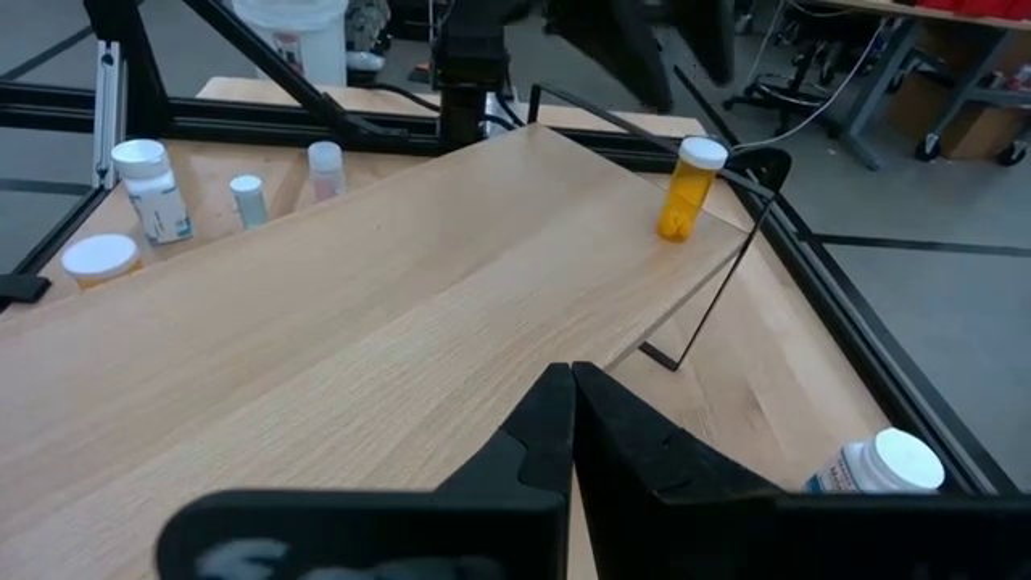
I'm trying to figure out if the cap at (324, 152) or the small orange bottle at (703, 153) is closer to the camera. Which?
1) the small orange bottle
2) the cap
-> 1) the small orange bottle
